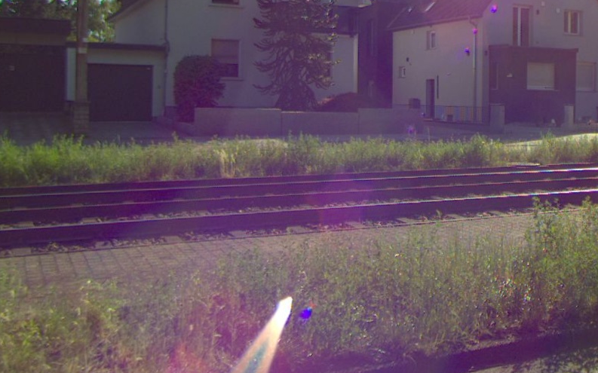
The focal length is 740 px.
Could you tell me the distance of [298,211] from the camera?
33.6ft

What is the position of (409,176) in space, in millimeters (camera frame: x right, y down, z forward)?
(1964, -151, 13176)

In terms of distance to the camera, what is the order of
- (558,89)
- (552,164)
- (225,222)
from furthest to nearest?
(558,89)
(552,164)
(225,222)

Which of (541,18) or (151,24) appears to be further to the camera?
(541,18)

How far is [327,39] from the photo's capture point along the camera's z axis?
1100 inches

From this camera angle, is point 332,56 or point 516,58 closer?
point 332,56

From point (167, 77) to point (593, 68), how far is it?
21809 millimetres

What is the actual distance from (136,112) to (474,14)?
1593 cm

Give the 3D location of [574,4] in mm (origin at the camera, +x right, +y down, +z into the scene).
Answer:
(14283, -8991, 36325)

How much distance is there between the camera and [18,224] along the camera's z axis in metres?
9.57

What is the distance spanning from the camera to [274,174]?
13541 millimetres

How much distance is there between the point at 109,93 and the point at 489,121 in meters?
14.6

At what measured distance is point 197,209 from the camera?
10341 mm

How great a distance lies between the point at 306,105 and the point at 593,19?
1838cm

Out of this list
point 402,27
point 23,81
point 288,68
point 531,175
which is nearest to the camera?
point 531,175

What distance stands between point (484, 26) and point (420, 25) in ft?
19.0

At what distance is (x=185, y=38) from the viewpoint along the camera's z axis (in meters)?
29.9

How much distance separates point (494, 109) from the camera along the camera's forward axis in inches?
1114

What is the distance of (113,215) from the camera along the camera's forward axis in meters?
10.00

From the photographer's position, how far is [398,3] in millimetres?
43050

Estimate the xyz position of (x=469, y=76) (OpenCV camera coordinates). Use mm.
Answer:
(8309, -5110, 35381)

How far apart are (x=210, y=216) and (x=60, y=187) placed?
310cm

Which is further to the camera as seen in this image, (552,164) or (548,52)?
(548,52)
